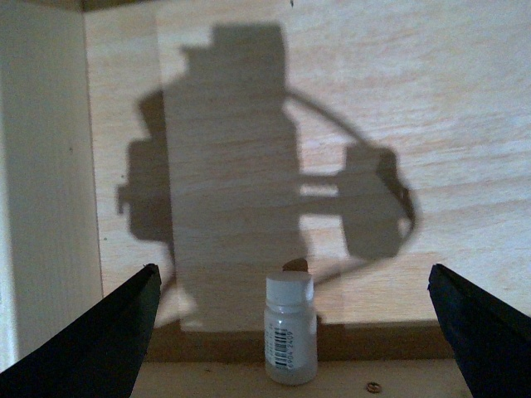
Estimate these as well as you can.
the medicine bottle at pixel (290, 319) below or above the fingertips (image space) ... Below.
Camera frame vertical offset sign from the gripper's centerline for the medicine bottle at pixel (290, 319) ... Down.
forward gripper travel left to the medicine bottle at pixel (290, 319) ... 1.8 inches.
